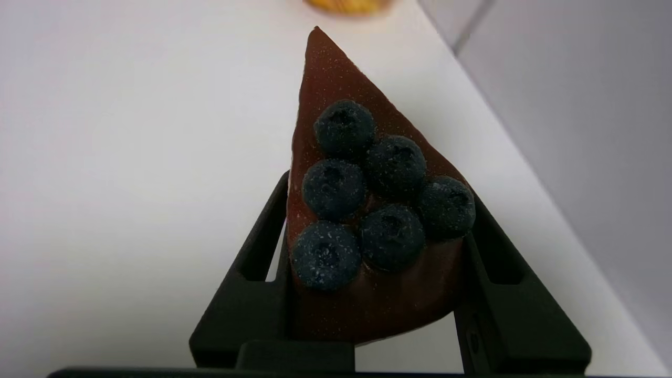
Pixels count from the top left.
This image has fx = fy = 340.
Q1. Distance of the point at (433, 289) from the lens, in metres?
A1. 0.091 metres

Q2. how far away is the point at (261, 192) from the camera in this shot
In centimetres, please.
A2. 19.7 centimetres

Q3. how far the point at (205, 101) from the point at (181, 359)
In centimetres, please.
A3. 14.3 centimetres

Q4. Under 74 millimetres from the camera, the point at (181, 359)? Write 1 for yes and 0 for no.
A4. 0

